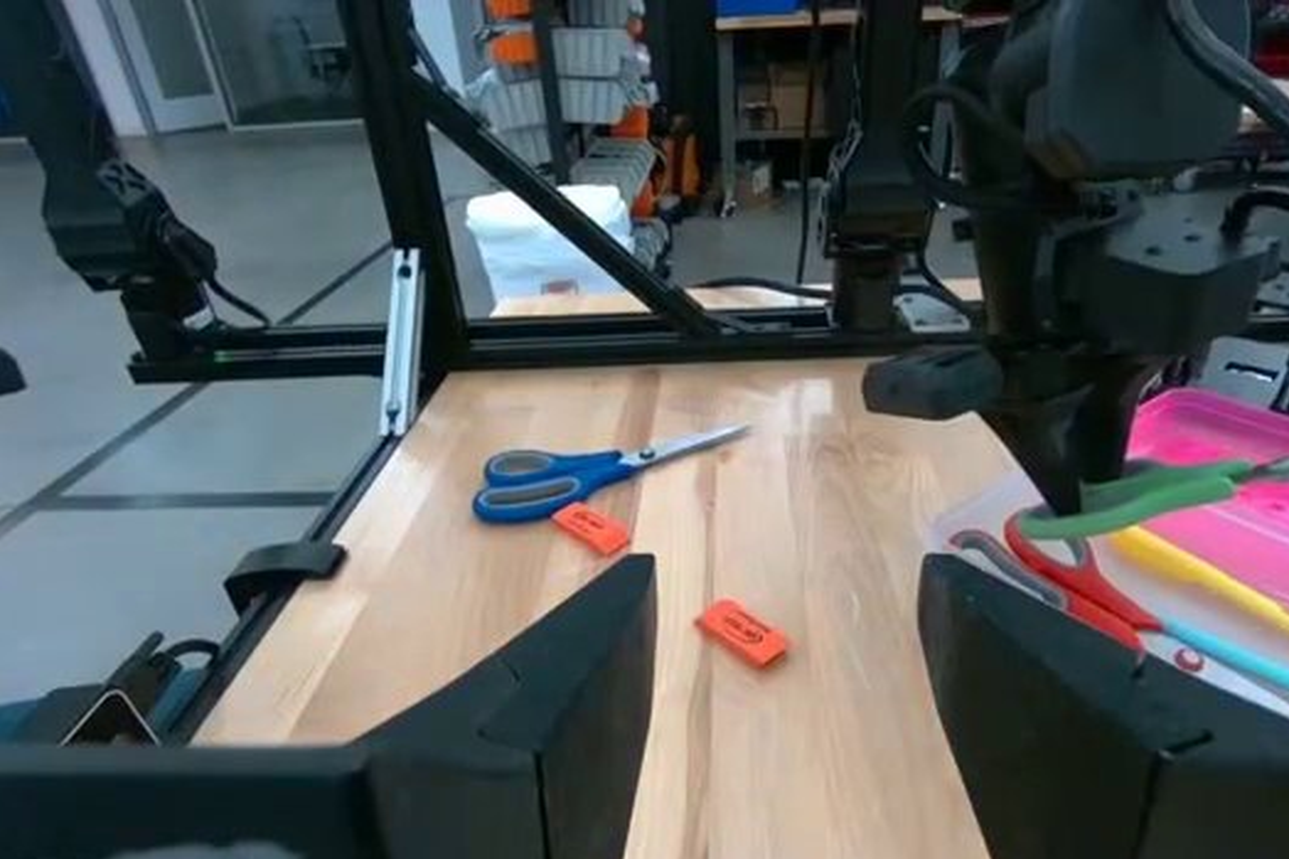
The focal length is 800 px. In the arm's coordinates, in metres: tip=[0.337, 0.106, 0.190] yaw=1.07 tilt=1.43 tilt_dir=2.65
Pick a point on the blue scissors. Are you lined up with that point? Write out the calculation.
Blue scissors: pixel (539, 481)
Where the gripper would land if it went straight down: below the picture
Offset right in the picture ≈ -0.132 m
Offset up in the picture ≈ 0.339 m
Picture right, in the arm's axes = (cos(yaw), sin(yaw)) = (cos(1.07), sin(1.07)) = (0.480, 0.877)
Picture up, in the arm's axes = (-sin(yaw), cos(yaw)) = (-0.877, 0.480)
Move = offset right × picture right + offset up × picture up = -0.132 × (0.480, 0.877) + 0.339 × (-0.877, 0.480) = (-0.361, 0.047) m
New position = tip + move = (0.337, 0.106) + (-0.361, 0.047) = (-0.024, 0.153) m
Length of the move = √((-0.361)² + 0.047²) = 0.364 m
Lined up (within 0.02 m)? 0.364 ≥ 0.02, so no
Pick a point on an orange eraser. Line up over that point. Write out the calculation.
Orange eraser: pixel (751, 638)
Where the gripper would land if it went straight down: below the picture
Offset right in the picture ≈ -0.006 m
Offset up in the picture ≈ 0.200 m
Picture right, in the arm's axes = (cos(yaw), sin(yaw)) = (cos(1.07), sin(1.07)) = (0.480, 0.877)
Picture up, in the arm's axes = (-sin(yaw), cos(yaw)) = (-0.877, 0.480)
Move = offset right × picture right + offset up × picture up = -0.006 × (0.480, 0.877) + 0.200 × (-0.877, 0.480) = (-0.178, 0.091) m
New position = tip + move = (0.337, 0.106) + (-0.178, 0.091) = (0.159, 0.197) m
Length of the move = √((-0.178)² + 0.091²) = 0.200 m
Already lined up (within 0.02 m)? 0.200 ≥ 0.02, so no
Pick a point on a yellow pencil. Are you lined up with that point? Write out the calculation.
Yellow pencil: pixel (1157, 555)
Where the gripper would land if it went straight down: below the picture
Offset right in the picture ≈ 0.203 m
Offset up in the picture ≈ 0.240 m
Picture right, in the arm's axes = (cos(yaw), sin(yaw)) = (cos(1.07), sin(1.07)) = (0.480, 0.877)
Picture up, in the arm's axes = (-sin(yaw), cos(yaw)) = (-0.877, 0.480)
Move = offset right × picture right + offset up × picture up = 0.203 × (0.480, 0.877) + 0.240 × (-0.877, 0.480) = (-0.113, 0.293) m
New position = tip + move = (0.337, 0.106) + (-0.113, 0.293) = (0.224, 0.399) m
Length of the move = √((-0.113)² + 0.293²) = 0.314 m
Lined up (within 0.02 m)? 0.314 ≥ 0.02, so no
